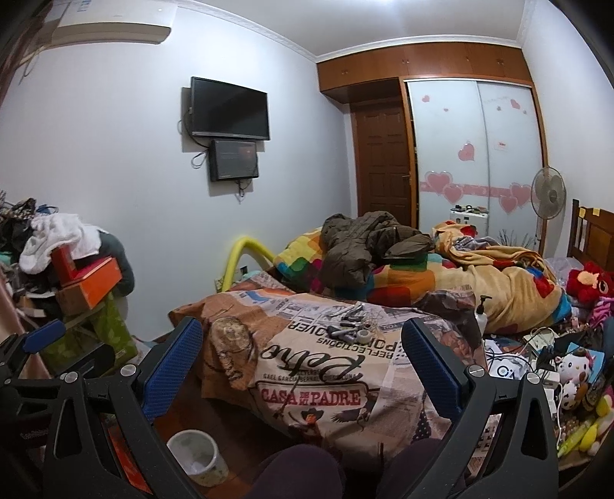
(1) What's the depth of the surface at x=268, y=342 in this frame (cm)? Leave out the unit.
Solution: 63
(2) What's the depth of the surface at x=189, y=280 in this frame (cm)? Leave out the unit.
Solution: 143
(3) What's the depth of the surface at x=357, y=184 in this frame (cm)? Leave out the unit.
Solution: 315
